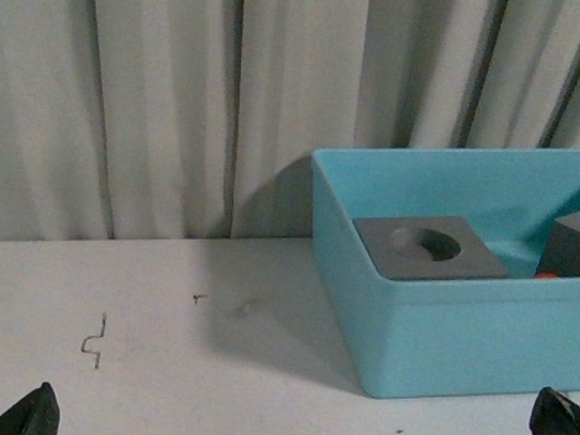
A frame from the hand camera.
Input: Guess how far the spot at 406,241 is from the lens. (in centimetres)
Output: 47.2 cm.
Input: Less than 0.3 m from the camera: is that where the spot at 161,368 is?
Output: No.
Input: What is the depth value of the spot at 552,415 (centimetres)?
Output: 9.6 cm.
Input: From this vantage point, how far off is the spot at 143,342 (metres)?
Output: 0.456 m.
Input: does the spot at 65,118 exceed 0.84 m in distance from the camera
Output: No.
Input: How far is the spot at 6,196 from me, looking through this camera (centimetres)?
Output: 55.4 cm.
